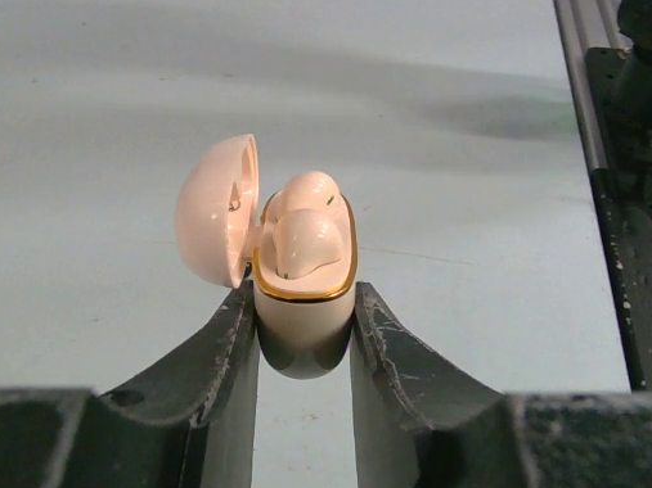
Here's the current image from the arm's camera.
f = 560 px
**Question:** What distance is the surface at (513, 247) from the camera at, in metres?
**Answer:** 0.407 m.

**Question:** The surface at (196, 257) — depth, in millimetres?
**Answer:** I'd say 114 mm.

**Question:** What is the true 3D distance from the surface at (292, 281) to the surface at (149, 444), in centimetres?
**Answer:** Estimated: 7.0 cm.

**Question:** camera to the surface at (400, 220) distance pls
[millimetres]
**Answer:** Looks like 424 mm.

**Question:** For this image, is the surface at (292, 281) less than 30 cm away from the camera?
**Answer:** Yep

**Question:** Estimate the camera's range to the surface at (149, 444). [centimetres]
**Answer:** Roughly 4.6 cm.

